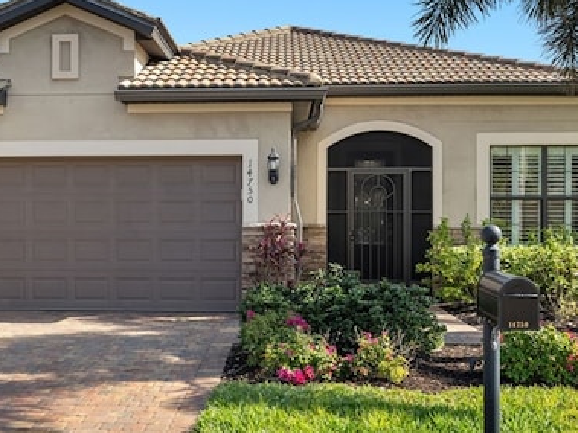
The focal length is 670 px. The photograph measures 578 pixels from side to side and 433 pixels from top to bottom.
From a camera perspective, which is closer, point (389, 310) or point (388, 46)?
point (389, 310)

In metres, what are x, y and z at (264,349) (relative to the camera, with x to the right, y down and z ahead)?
(-0.27, 1.44, 7.23)

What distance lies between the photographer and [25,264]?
37.0 feet

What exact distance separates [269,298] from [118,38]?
5605mm

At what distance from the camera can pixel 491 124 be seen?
555 inches

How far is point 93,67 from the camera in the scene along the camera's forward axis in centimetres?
1117

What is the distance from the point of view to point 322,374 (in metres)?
6.93

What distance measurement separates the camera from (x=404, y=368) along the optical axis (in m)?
7.09

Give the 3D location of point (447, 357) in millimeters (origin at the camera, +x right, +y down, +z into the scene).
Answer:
(1867, 1673, 8105)

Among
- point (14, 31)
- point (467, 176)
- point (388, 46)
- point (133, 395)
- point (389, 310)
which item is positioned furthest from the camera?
point (388, 46)

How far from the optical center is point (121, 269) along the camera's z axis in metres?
11.3

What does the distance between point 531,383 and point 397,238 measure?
24.4 ft

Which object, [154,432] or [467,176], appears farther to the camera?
[467,176]

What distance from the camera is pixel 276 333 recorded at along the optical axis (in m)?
7.44

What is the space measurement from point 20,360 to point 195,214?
4375mm

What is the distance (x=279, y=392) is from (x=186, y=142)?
6029 mm

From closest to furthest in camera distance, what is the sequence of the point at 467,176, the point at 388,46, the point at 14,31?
the point at 14,31
the point at 467,176
the point at 388,46

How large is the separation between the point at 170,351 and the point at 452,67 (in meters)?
9.62

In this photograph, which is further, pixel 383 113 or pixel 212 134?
pixel 383 113

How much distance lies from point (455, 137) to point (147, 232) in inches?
264

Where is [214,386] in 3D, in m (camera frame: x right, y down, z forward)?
(-0.76, 1.73, 6.75)

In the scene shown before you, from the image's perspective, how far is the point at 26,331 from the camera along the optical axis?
9.54 m

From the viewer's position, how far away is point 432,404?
5.99 meters
